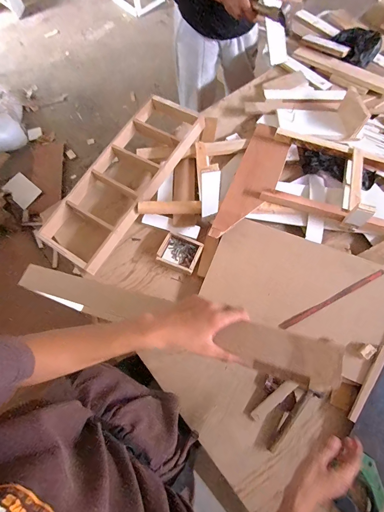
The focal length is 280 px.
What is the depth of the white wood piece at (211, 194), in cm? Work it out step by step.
Opposite edges: (211, 171), (210, 216)
Physical span ≈ 11.7 cm
Apparent span = √((211 − 210)² + (216 − 171)²) = 45 px
Depth = focal length × physical span ÷ apparent span = 280 × 11.7 ÷ 45 = 72.8 cm
